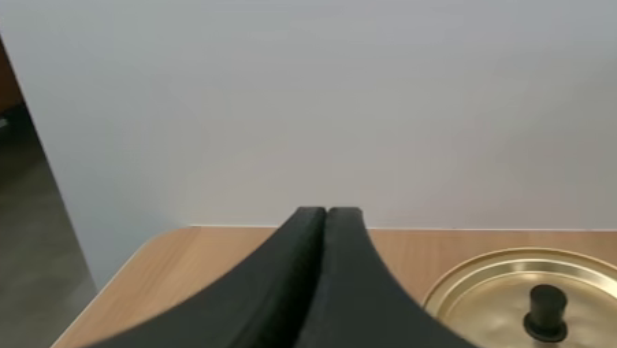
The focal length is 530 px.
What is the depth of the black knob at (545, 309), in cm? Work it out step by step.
Actual size ≈ 3.4 cm
Edges: (545, 284), (545, 343)
Size in the image = 343 - 284 = 59 px
Distance from the camera = focal length * actual size / size in the image = 530 * 3.4 / 59 = 30.5 cm
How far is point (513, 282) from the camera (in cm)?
37.6
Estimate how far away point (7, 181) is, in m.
2.423
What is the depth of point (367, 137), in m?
0.538
